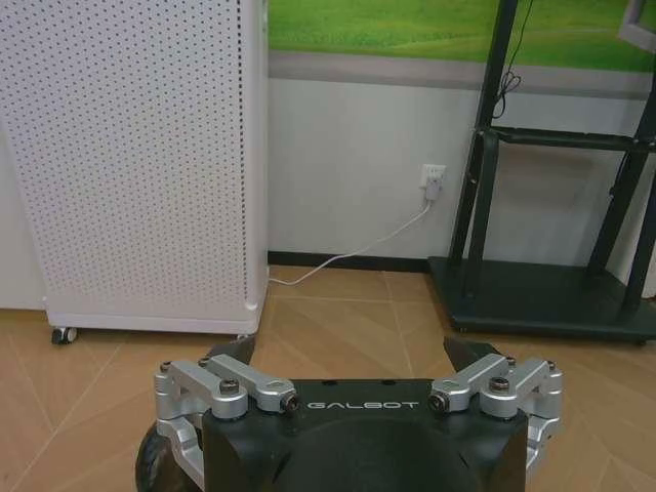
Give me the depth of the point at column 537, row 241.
1.58m.

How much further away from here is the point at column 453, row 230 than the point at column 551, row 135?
0.34m.

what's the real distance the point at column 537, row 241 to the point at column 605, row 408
0.73m.

